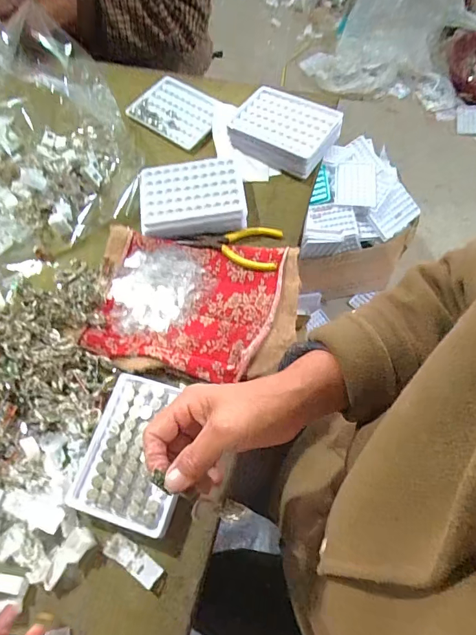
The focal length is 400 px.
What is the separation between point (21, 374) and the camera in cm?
42.0

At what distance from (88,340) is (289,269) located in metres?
0.240

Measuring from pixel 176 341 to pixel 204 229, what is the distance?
0.143 m

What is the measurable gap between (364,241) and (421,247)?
0.520 meters

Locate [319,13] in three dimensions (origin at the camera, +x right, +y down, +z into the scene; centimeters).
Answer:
(36.2, -135.5, 179.8)

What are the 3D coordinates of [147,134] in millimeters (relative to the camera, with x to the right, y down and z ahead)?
(-129, -260, 574)

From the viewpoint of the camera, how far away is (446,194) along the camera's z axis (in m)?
1.287

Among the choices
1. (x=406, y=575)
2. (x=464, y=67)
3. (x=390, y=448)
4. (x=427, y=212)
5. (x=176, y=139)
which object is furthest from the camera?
(x=464, y=67)

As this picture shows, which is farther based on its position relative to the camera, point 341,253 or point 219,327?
point 341,253

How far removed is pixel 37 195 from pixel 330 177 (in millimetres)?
678

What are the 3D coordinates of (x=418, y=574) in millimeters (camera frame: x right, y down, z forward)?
(96, 136, 213)

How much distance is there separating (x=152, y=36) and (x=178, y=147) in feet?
0.978

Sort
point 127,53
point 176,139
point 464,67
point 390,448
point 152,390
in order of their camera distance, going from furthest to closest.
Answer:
point 464,67 > point 127,53 > point 176,139 > point 152,390 > point 390,448

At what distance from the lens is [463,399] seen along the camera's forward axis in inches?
8.60

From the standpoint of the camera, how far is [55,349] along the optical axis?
0.430 meters

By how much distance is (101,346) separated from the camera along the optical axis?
44.0 centimetres

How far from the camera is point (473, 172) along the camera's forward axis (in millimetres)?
1450

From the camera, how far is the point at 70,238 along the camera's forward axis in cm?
51.7

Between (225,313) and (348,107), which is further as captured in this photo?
(348,107)

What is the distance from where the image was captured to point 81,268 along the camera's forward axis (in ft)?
1.611

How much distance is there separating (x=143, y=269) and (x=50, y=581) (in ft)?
1.042

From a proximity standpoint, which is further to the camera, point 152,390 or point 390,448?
point 152,390

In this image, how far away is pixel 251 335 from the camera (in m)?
0.433
